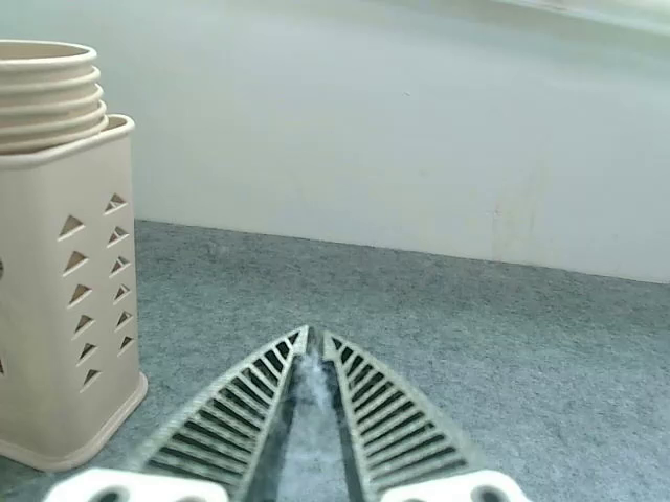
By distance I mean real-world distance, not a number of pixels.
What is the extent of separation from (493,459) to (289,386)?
20.9cm

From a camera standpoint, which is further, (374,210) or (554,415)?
(374,210)

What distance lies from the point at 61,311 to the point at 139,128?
284 millimetres

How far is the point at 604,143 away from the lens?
45.1 centimetres

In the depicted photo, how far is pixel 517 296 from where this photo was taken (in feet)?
1.454

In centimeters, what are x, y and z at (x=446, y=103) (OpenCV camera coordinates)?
(9.0, -13.5, 43.0)

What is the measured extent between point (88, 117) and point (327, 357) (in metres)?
0.135

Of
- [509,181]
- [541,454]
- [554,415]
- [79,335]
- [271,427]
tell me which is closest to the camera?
[271,427]

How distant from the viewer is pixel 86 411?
22.6 cm

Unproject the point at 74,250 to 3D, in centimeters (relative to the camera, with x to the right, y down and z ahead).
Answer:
(-10.9, 0.0, 19.0)

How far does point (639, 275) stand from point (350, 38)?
39.8 cm

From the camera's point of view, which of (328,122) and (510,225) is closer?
(328,122)

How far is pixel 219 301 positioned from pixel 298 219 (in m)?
0.140

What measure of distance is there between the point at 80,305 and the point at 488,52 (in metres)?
0.373

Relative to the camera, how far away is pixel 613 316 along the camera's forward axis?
0.439m

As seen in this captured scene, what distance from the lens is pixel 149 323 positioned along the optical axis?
1.093 feet

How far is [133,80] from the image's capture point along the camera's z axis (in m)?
0.412

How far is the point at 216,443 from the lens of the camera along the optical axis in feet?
0.284

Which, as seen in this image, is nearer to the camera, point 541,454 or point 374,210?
point 541,454

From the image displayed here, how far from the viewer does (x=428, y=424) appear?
9.1 cm

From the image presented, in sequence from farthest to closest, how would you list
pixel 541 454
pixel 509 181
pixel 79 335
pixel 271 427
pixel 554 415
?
1. pixel 509 181
2. pixel 554 415
3. pixel 541 454
4. pixel 79 335
5. pixel 271 427

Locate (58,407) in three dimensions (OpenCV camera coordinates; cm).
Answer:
(-13.0, 7.0, 21.3)

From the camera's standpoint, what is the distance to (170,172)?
44.9 centimetres
